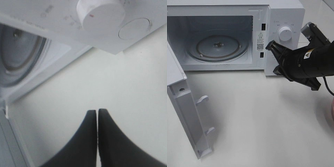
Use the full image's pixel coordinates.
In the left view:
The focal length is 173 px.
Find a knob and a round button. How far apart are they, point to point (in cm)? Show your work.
Knob: at (101, 12), depth ≈ 13.3 cm
Round button: at (134, 29), depth ≈ 19.0 cm
Difference in the image plane ≈ 3.9 cm
Depth difference = 19.0 - 13.3 = 5.7 cm
Total distance = √(difference in the image plane² + depth difference²) = √(3.9² + 5.7²) = 6.9 cm
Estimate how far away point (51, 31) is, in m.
0.16
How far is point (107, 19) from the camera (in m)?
0.14
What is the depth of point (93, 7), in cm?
12.9
